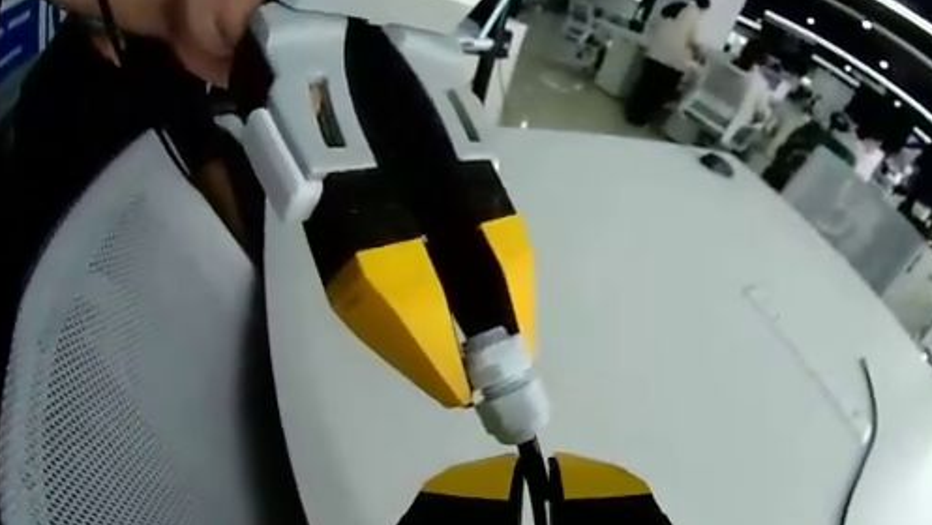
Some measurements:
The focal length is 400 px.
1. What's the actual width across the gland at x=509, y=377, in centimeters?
1.8
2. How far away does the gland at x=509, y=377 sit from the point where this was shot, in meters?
0.103
